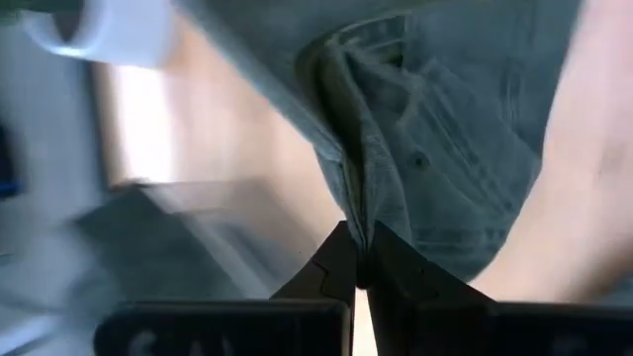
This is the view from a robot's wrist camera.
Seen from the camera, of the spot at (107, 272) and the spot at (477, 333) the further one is the spot at (107, 272).
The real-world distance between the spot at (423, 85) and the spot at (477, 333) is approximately 190 mm.
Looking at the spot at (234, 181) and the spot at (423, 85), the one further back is the spot at (234, 181).
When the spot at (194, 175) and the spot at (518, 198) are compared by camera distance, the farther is the spot at (194, 175).
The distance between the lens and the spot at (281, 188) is 312 mm.
